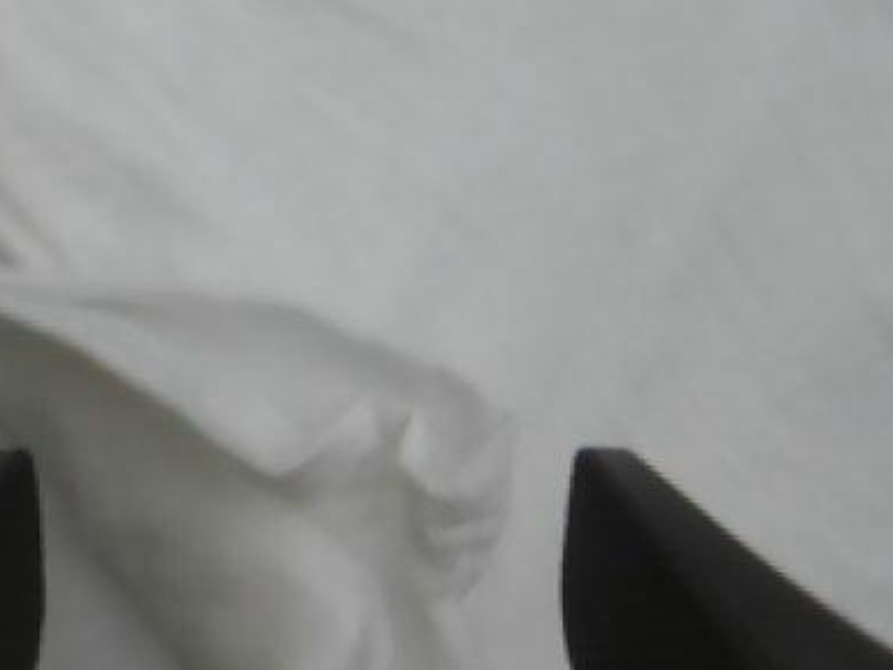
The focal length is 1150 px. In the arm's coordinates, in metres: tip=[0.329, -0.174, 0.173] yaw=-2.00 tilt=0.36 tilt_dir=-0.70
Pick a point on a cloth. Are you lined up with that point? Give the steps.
Cloth: pixel (361, 112)
Going straight down, the gripper lands at: (261, 396)
Gap right in the image: about 0.021 m
Gap up in the image: about 0.051 m
Image right, in the arm's axes = (cos(yaw), sin(yaw)) = (cos(-2.00), sin(-2.00)) = (-0.416, -0.909)
Image up, in the arm's axes = (-sin(yaw), cos(yaw)) = (0.909, -0.416)
Move = gap right * image right + gap up * image up = 0.021 * (-0.416, -0.909) + 0.051 * (0.909, -0.416) = (0.038, -0.040) m
New position = tip + move = (0.329, -0.174) + (0.038, -0.040) = (0.367, -0.214) m
Length of the move = sqrt(0.038^2 + (-0.040)^2) = 0.055 m
Lined up (within 0.02 m)? 0.055 >= 0.02, so no
